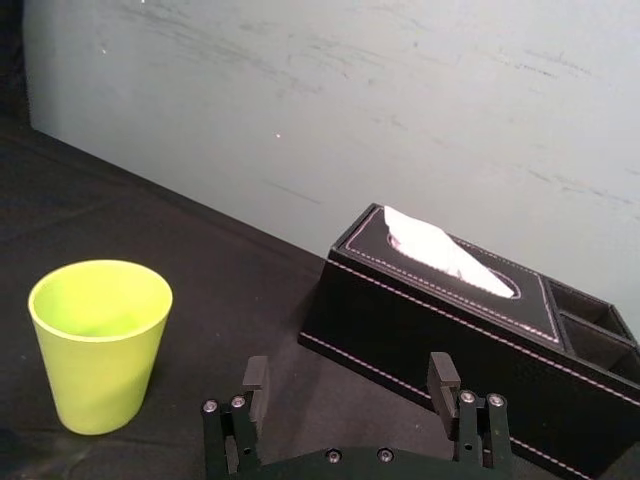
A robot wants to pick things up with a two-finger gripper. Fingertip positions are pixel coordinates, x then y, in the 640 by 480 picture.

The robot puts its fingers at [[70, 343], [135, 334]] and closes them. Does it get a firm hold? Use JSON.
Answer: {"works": false, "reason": "too_narrow"}

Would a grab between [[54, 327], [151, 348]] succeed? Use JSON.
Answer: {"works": false, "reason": "too_narrow"}

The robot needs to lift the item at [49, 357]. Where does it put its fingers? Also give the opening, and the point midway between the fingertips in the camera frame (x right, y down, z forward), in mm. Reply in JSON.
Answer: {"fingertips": [[3, 345], [186, 333]], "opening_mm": 85, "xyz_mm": [-118, 50, 209]}

